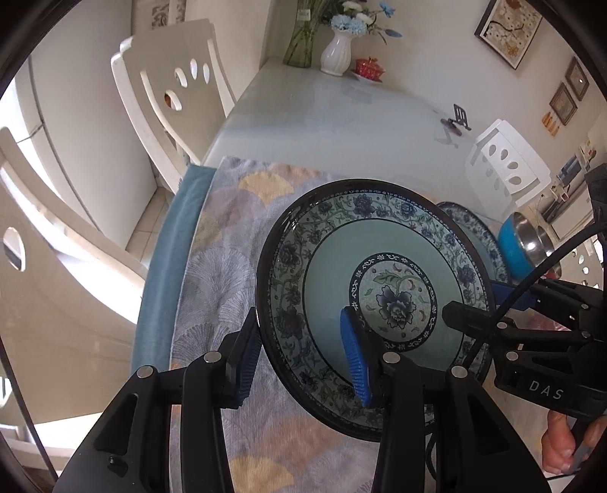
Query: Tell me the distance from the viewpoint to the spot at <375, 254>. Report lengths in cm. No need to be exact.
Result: 16 cm
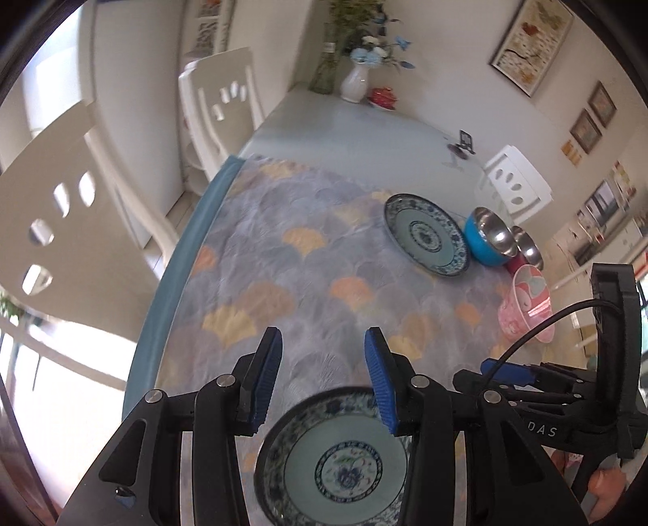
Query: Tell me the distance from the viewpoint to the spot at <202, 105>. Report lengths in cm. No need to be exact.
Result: 38 cm
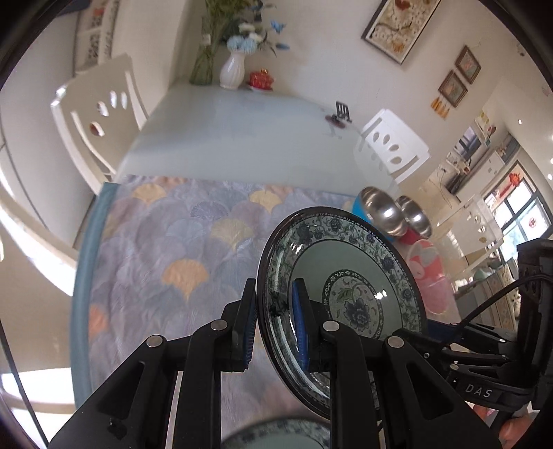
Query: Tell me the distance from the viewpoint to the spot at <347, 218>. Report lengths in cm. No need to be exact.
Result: 18 cm
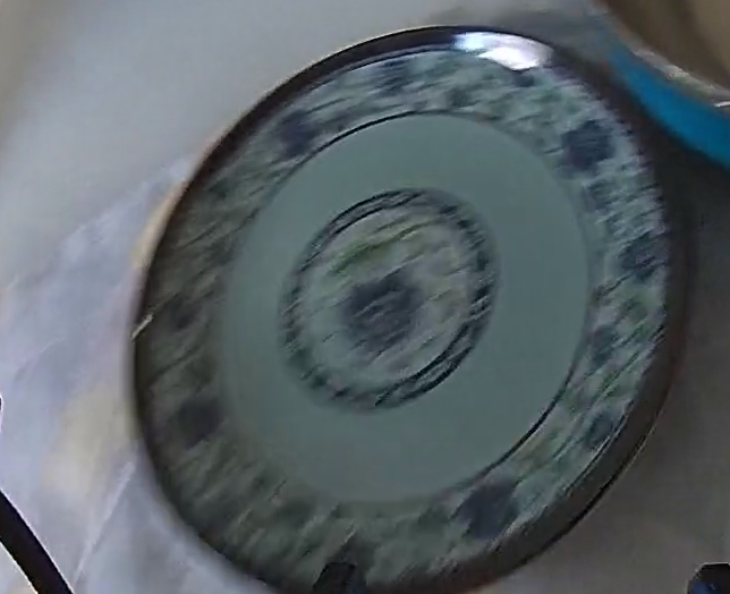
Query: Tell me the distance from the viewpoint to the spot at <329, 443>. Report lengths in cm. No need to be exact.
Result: 19 cm
